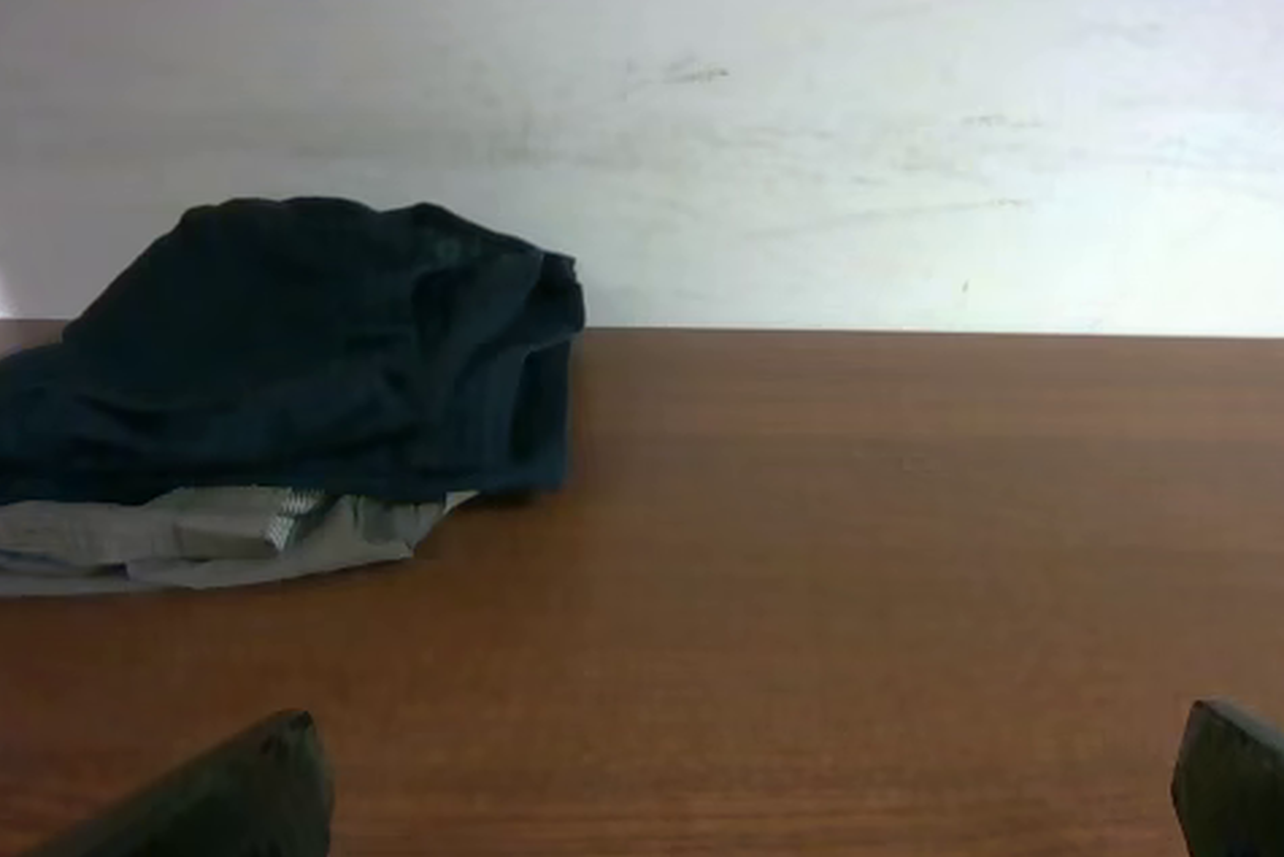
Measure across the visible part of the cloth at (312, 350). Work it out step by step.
True size ≈ 25.5 cm
Opposite edges: (22, 353), (568, 348)
Size in the image = √((568 − 22)² + (353 − 348)²) = 546 px
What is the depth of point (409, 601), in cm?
37.1
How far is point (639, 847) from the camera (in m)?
0.274
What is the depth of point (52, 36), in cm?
54.2
